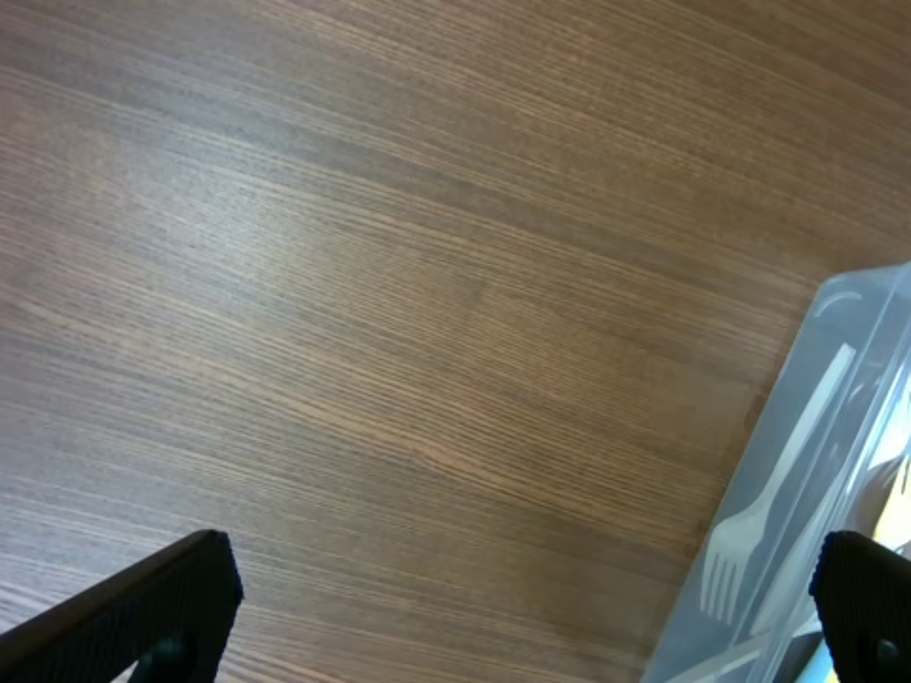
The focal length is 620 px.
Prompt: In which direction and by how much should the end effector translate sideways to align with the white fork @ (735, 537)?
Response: 114 millimetres to the right

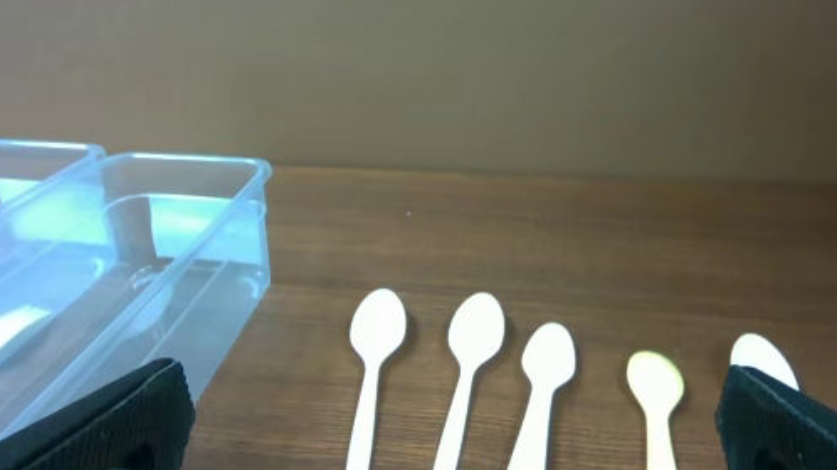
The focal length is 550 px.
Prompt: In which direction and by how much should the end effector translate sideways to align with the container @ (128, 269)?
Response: 266 millimetres to the left

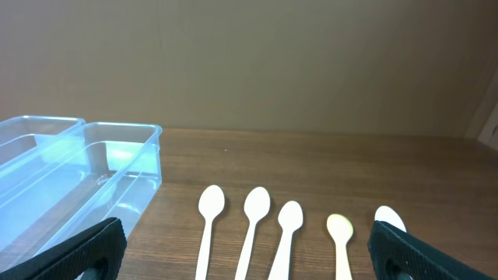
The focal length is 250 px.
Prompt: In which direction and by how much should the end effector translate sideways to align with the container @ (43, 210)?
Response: 292 millimetres to the left

